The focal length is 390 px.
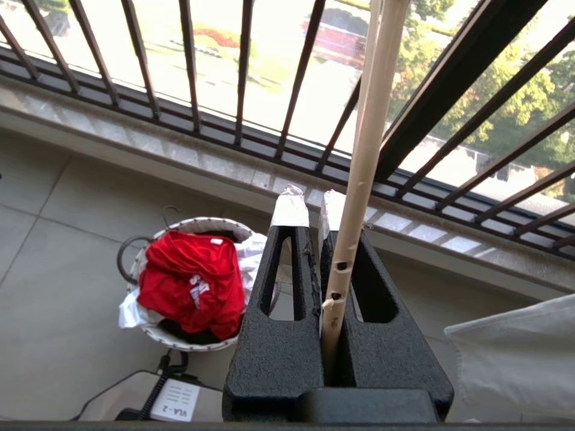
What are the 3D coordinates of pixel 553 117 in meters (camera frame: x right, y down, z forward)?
(0.528, -0.196, 0.781)

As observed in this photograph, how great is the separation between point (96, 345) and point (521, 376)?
3.894ft

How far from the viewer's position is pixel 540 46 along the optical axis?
2.149 ft

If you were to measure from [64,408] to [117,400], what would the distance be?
1.167ft

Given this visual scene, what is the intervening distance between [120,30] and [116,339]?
0.928m

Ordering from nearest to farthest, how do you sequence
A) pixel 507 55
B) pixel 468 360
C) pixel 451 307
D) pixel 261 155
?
pixel 507 55
pixel 468 360
pixel 261 155
pixel 451 307

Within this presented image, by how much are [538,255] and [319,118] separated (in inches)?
32.75

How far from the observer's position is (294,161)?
3.842 feet

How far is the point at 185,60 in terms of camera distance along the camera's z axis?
0.896 meters

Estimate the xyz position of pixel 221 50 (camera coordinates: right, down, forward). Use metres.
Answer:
(-0.148, -0.369, 0.868)

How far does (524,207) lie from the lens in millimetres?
1170

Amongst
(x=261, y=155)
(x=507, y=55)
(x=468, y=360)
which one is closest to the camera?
(x=507, y=55)

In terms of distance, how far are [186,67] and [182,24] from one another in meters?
0.173

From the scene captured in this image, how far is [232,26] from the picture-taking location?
0.795 m

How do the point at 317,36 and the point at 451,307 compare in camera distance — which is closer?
the point at 317,36

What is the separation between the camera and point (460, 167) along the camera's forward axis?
105.3 centimetres

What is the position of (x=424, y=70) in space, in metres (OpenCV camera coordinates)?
(0.276, -0.292, 0.789)

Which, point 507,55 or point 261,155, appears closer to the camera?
point 507,55

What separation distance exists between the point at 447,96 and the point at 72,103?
1.074 m

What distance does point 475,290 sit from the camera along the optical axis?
4.775 ft

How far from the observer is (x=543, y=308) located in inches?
27.99

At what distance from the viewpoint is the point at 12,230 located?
1319 millimetres

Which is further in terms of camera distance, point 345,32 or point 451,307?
point 451,307
